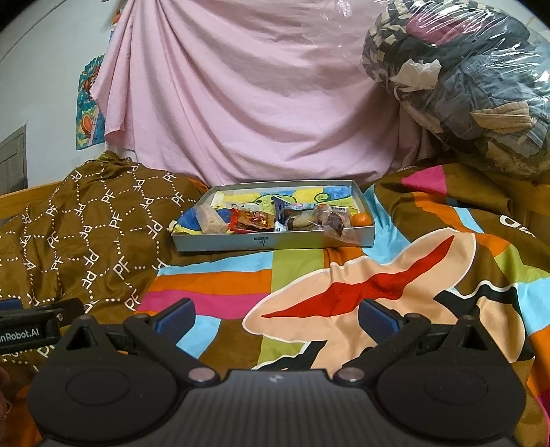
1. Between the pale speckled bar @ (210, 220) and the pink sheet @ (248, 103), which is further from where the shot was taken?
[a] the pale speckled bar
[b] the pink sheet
b
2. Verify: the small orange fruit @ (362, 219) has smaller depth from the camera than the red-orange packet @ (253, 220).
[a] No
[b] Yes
b
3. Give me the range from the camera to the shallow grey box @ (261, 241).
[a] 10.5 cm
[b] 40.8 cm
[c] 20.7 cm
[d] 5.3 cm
b
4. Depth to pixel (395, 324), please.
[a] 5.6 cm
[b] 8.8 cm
b
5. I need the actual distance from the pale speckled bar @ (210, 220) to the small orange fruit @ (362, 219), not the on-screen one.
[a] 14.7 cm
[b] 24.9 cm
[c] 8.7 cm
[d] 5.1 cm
b
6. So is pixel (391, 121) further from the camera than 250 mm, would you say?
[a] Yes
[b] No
a
